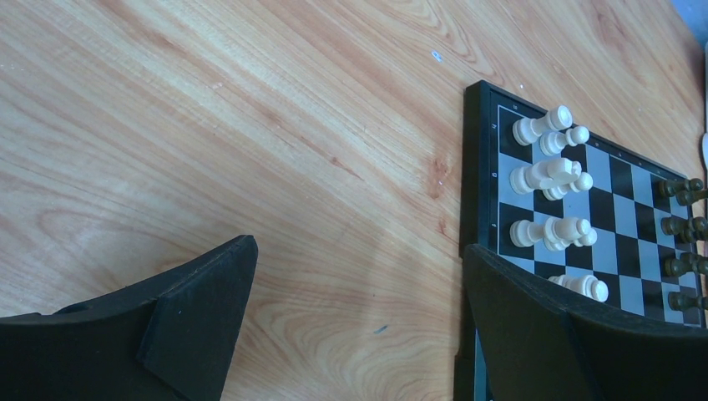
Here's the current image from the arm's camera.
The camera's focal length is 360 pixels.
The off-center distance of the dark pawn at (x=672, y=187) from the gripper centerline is 27.3 cm right.
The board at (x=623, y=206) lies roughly 24.8 cm from the fingertips.
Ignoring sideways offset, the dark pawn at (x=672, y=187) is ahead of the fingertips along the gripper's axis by 13.6 cm.
